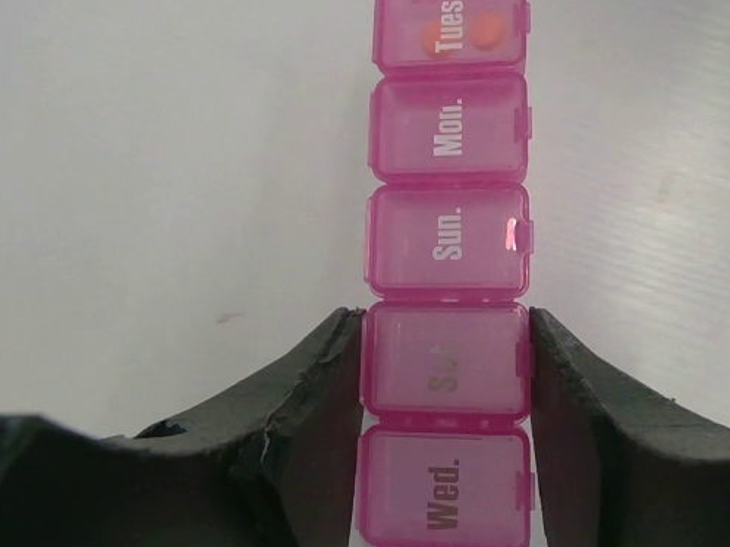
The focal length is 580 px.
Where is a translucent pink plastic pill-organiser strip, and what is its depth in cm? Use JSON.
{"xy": [444, 481], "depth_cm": 12.9}
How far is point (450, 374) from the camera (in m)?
0.131
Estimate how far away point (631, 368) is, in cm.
19.9
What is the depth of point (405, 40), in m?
0.146
